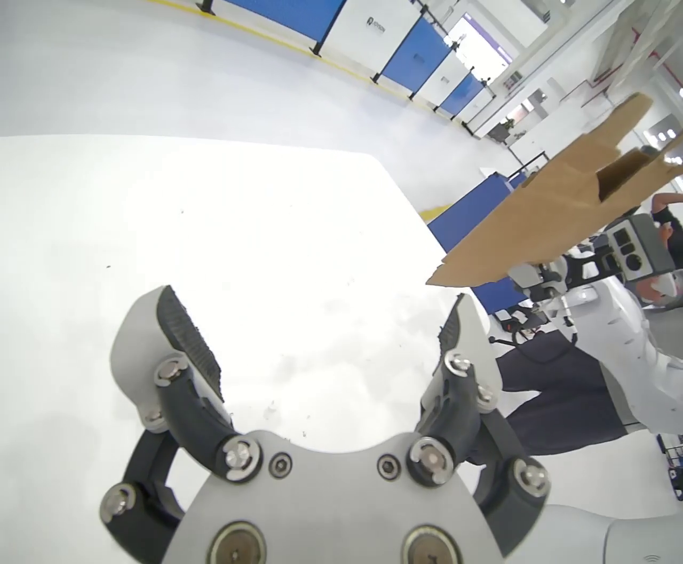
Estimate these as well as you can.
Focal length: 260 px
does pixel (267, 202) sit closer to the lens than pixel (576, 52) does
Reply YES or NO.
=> YES
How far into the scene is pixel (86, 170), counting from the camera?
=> ~0.270 metres
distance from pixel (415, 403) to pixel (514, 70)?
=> ~7.613 metres
